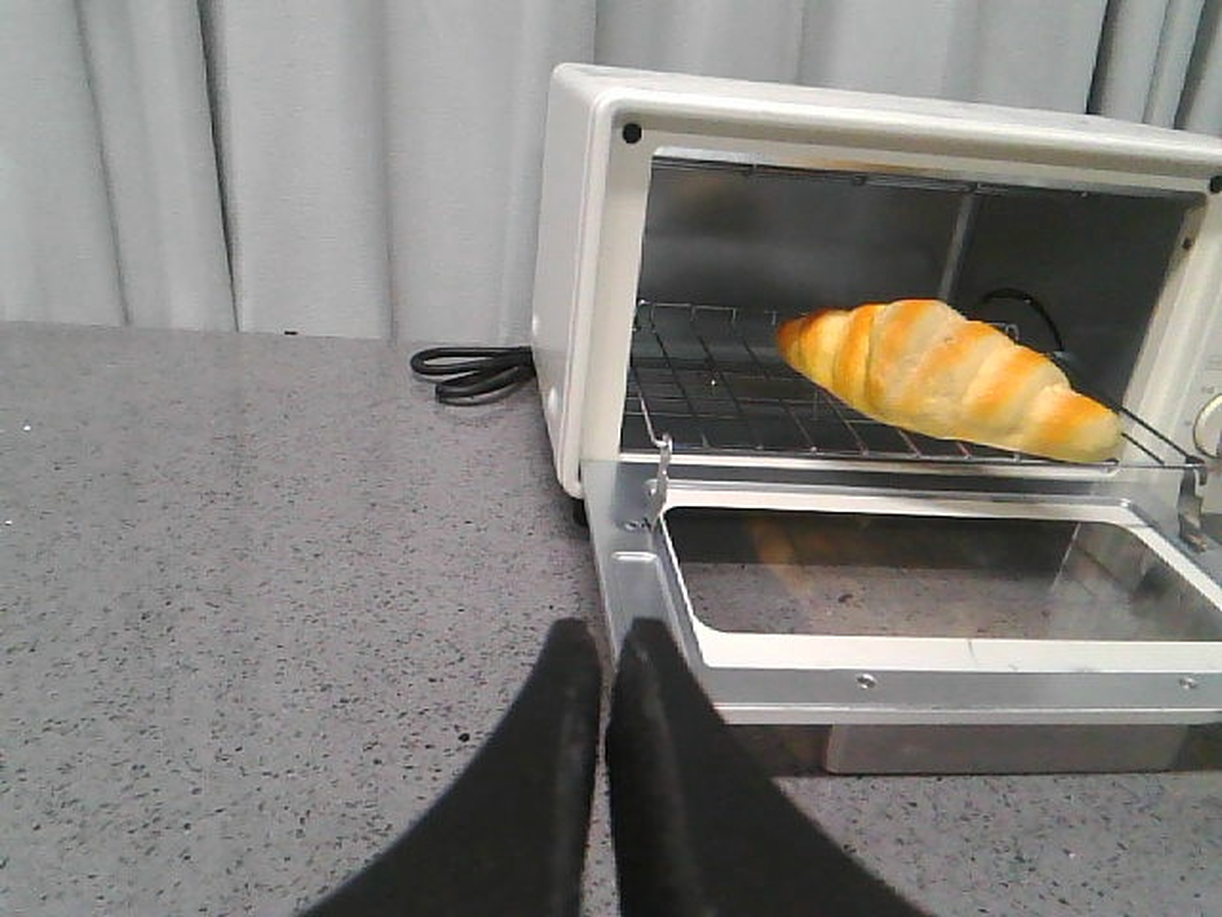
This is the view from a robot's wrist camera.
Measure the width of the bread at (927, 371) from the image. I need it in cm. 5.3
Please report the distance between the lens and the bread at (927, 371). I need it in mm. 402
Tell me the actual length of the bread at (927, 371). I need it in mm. 150
